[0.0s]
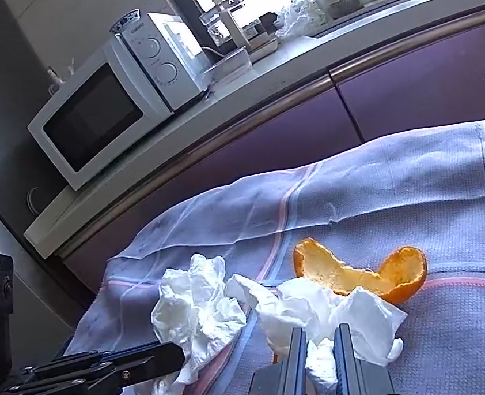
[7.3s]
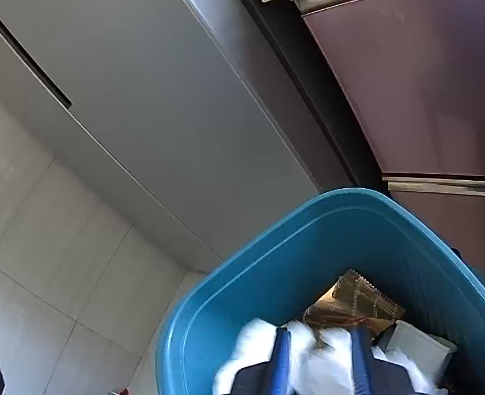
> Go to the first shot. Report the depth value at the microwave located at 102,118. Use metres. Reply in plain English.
The distance between the lens and the microwave located at 102,118 is 0.843 meters.
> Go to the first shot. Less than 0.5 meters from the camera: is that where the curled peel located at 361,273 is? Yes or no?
yes
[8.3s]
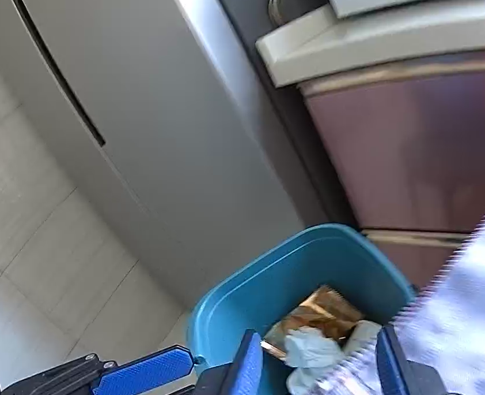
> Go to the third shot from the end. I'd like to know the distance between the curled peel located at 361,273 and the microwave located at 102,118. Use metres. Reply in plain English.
In the real scene, the curled peel located at 361,273 and the microwave located at 102,118 are separated by 0.820 meters, point to point.
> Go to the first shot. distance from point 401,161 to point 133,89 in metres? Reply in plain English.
From point 401,161 to point 133,89 it is 0.686 meters.
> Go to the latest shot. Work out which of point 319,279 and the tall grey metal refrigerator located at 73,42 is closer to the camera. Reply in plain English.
Between point 319,279 and the tall grey metal refrigerator located at 73,42, the one closer to the camera is point 319,279.
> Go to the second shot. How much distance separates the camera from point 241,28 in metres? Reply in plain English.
The camera sees point 241,28 at a depth of 0.407 meters.
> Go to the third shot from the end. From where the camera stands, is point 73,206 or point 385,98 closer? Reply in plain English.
Weighing point 73,206 against point 385,98 for camera distance, the nearer is point 385,98.
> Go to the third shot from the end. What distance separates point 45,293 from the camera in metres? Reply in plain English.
Seen from the camera, point 45,293 lies at a depth of 0.753 meters.
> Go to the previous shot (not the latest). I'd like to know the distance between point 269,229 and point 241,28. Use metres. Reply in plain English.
The distance from point 269,229 to point 241,28 is 0.280 meters.
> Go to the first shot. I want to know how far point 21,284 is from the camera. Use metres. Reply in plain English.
Point 21,284 appears at a camera distance of 0.714 meters.
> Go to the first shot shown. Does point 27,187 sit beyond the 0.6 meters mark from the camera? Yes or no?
yes
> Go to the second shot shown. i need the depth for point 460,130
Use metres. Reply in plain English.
The picture puts point 460,130 at a depth of 0.394 meters.
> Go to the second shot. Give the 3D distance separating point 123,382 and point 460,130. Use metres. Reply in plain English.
The straight-line distance between point 123,382 and point 460,130 is 1.503 meters.
